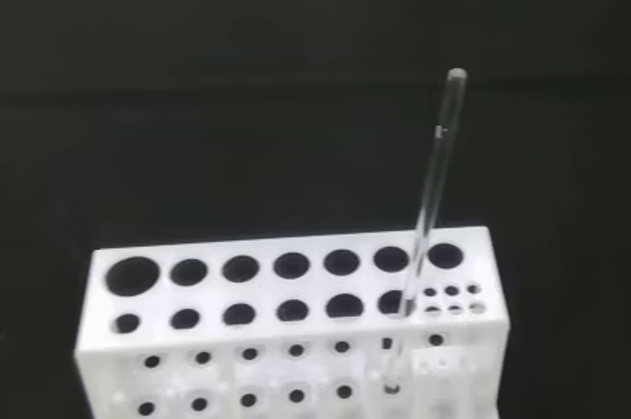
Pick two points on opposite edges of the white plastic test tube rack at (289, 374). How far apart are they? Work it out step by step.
Real size ≈ 22.9 cm
Edge pixels: (79, 372), (505, 340)
Size in the image = sqrt((505 - 79)^2 + (372 - 340)^2) = 427 px
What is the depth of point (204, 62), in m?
0.82
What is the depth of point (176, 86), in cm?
79.7
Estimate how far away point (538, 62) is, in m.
0.84
